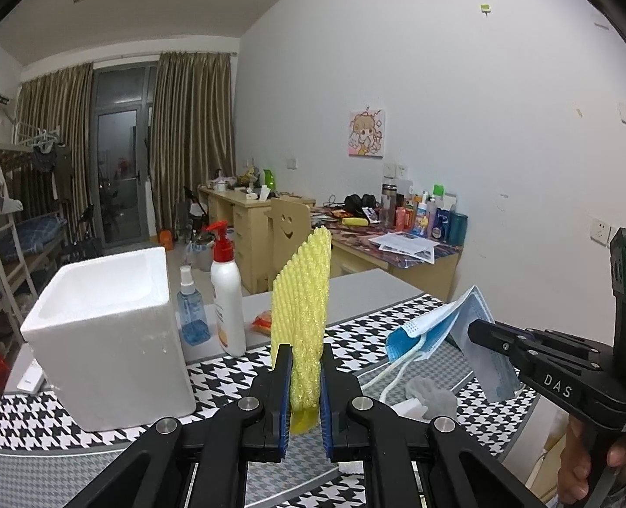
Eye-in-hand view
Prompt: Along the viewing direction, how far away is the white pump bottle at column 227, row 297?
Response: Approx. 34.2 cm

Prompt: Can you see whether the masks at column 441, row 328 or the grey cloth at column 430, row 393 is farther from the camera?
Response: The grey cloth

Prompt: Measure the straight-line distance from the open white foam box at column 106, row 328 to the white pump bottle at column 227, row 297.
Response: Approx. 17.5 cm

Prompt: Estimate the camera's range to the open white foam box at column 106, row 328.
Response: Approx. 18.1 cm

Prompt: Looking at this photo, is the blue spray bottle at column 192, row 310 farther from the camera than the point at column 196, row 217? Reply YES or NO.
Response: NO

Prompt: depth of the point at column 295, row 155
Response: Approx. 225.7 cm

